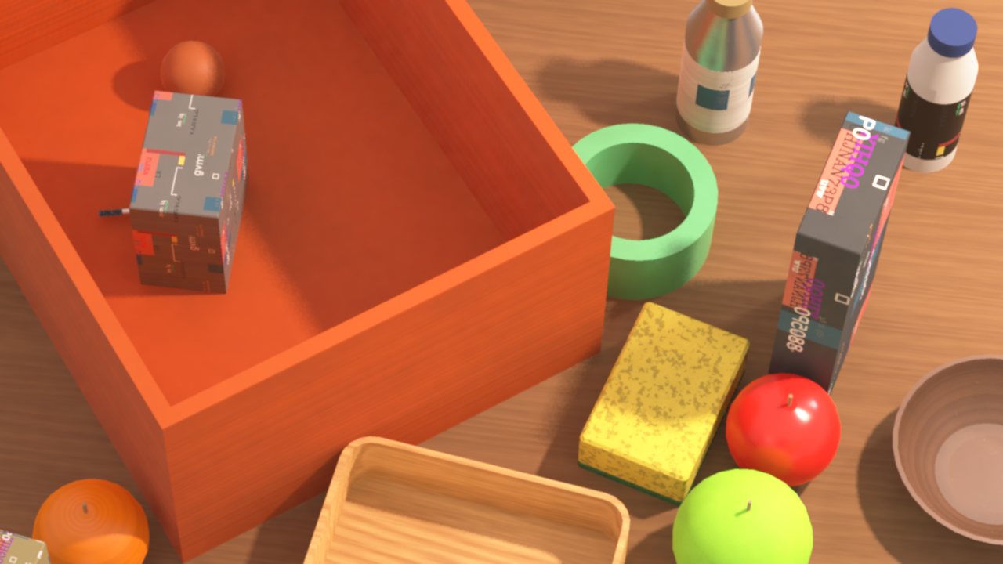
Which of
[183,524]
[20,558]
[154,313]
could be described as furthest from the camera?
[154,313]

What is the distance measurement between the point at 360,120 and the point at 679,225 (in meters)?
0.240

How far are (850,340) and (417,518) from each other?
302mm

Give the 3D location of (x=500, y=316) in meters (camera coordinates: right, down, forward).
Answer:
(-0.001, 0.021, 1.755)

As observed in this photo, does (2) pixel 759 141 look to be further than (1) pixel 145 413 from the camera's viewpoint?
Yes

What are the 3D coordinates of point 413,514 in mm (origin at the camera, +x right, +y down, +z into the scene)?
(-54, 144, 1803)

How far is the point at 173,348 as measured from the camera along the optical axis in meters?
1.861

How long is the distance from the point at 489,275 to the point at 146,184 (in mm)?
247

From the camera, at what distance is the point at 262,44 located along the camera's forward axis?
198.9 cm

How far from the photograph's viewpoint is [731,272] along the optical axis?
74.97 inches

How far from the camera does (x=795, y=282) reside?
1.737 meters

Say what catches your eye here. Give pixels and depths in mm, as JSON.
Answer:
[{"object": "ball", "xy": [193, 70], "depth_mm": 1928}, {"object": "box", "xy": [838, 251], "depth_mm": 1693}]

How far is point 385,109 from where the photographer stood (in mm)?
1963

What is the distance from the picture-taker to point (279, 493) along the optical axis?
1.781 metres

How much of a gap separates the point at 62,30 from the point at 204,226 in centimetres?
23.7

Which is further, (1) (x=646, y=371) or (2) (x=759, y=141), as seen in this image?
(2) (x=759, y=141)

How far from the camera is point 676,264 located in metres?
1.868

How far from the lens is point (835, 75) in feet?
6.528
